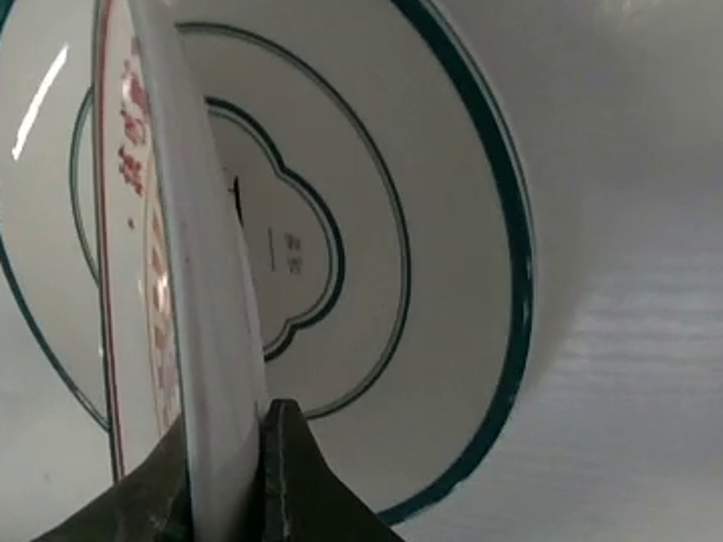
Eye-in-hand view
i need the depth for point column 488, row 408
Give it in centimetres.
19.2 centimetres

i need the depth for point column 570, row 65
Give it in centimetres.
16.9 centimetres

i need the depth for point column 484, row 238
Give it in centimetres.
17.8 centimetres

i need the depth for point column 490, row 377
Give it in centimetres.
18.9 centimetres

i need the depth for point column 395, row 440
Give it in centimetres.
20.8 centimetres

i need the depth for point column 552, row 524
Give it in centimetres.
21.4 centimetres

